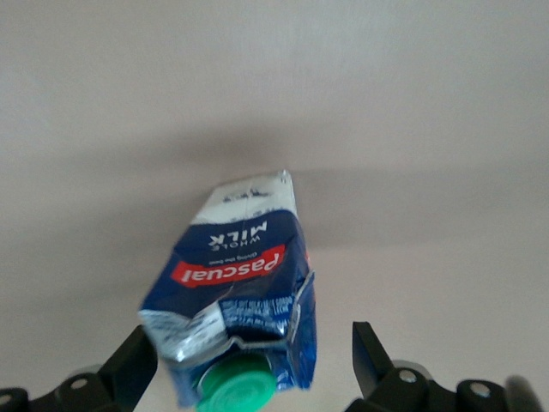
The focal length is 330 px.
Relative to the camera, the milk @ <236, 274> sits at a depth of 15.3 centimetres.
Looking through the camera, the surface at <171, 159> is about 29.9 centimetres away.
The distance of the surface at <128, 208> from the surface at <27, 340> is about 20.2 centimetres.
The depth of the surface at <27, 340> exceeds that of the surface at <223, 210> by 12.6 centimetres.
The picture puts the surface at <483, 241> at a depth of 33.3 centimetres.
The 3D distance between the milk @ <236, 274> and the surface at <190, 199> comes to 17.5 centimetres.
